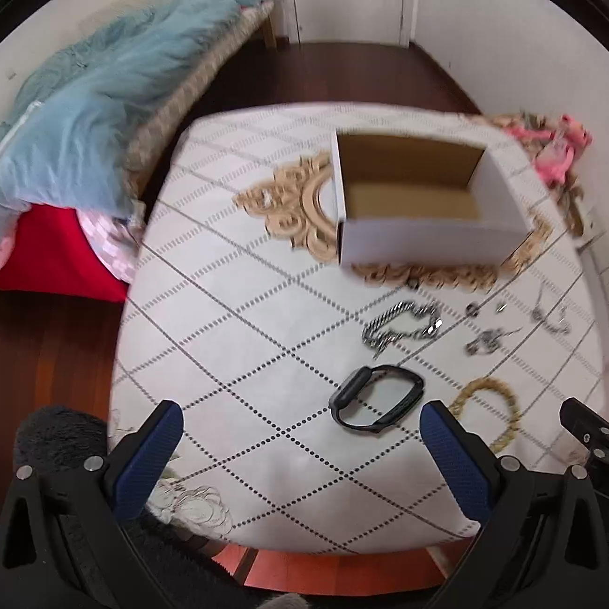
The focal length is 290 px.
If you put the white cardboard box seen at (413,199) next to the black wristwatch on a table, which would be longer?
the white cardboard box

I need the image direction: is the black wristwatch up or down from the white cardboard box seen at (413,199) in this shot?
down

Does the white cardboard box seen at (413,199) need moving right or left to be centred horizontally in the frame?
left

